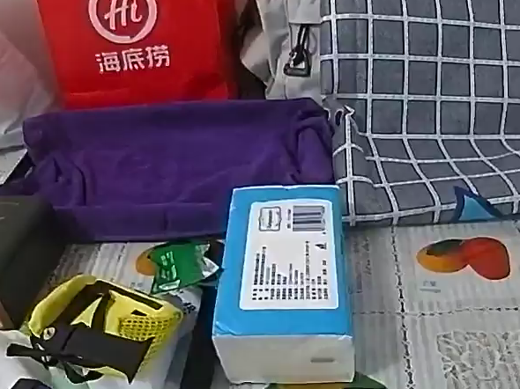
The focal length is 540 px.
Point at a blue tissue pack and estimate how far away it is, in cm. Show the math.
Position in the image: (280, 304)
Edge pixels: (218, 285), (346, 283)
Apparent size = sqrt((346 - 218)^2 + (285 - 283)^2) = 128 px
True size: about 8.6 cm
Depth = focal length * true size / apparent size = 540 * 8.6 / 128 = 36.3 cm
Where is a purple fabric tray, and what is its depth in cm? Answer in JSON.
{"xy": [153, 169], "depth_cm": 58.2}
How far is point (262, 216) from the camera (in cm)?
41.9
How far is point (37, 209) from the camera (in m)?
0.443
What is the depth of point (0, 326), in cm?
39.0
